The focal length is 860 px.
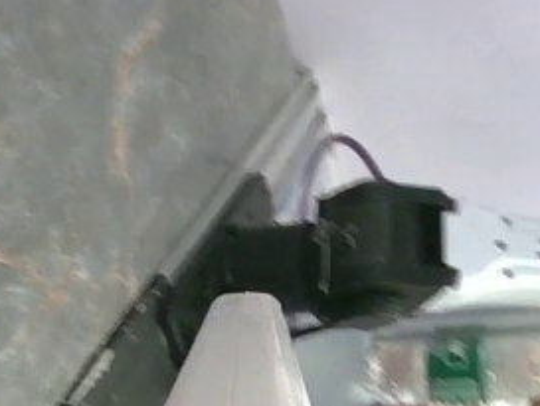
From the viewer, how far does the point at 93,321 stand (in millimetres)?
438

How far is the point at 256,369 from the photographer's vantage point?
0.10 m

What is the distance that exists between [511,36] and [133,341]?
1.545 feet

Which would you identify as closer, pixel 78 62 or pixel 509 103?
pixel 78 62

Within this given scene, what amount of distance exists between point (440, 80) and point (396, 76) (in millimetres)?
40

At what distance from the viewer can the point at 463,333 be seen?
867 mm

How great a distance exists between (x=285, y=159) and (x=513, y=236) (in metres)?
0.26

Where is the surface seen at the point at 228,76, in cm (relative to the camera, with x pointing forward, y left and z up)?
(64.8, 3.1, 9.1)

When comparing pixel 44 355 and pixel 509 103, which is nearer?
pixel 44 355

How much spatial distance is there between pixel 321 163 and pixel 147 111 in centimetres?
32.9

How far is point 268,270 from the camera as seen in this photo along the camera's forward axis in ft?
1.80

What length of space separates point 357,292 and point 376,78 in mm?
358

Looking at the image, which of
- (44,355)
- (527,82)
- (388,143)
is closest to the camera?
(44,355)

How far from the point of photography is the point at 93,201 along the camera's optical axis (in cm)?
45.4

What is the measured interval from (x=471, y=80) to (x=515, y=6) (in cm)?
7.3

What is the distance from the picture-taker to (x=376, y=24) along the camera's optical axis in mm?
799

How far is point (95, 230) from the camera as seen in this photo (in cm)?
45.2

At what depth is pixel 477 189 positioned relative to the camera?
2.771 feet

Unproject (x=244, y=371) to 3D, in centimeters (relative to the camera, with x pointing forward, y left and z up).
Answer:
(9.8, 0.3, -2.0)

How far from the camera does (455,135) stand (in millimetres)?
827

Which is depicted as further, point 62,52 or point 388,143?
point 388,143

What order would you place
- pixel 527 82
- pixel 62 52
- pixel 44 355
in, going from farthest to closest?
1. pixel 527 82
2. pixel 62 52
3. pixel 44 355

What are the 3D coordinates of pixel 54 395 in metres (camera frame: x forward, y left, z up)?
(0.397, 0.103, -0.091)
